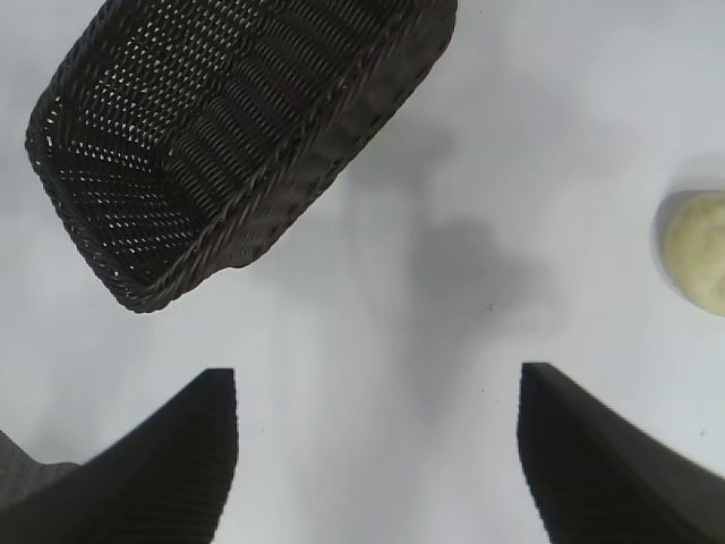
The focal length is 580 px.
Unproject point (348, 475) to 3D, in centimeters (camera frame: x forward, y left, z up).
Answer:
(32.9, 1.0, -12.2)

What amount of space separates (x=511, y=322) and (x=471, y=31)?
0.582 ft

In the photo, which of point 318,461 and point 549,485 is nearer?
point 549,485

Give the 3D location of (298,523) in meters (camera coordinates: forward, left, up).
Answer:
(0.337, 0.039, -0.152)

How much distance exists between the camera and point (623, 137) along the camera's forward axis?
1.015ft

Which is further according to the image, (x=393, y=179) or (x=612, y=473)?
(x=393, y=179)

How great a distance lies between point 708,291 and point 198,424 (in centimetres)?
23.8

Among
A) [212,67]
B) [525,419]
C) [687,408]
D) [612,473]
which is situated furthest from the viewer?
[212,67]

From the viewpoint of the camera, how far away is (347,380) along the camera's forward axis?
1.110 ft

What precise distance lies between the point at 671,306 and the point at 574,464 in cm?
22.5

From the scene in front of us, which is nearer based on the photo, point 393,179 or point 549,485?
point 549,485

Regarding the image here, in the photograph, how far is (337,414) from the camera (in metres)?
0.336

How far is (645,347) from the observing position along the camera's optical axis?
287mm

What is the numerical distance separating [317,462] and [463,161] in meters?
0.194

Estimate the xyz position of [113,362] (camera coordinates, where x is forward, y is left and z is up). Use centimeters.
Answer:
(41.1, 17.7, -7.2)

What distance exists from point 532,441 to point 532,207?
0.732 ft

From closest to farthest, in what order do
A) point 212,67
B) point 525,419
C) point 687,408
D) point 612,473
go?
point 612,473 → point 525,419 → point 687,408 → point 212,67

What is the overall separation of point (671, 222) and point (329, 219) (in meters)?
0.190

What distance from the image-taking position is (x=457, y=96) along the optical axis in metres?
0.346

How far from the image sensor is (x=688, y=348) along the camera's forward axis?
28.1 centimetres

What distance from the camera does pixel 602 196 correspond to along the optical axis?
1.009 feet

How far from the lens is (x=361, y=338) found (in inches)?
13.40

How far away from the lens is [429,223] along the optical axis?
1.109 feet
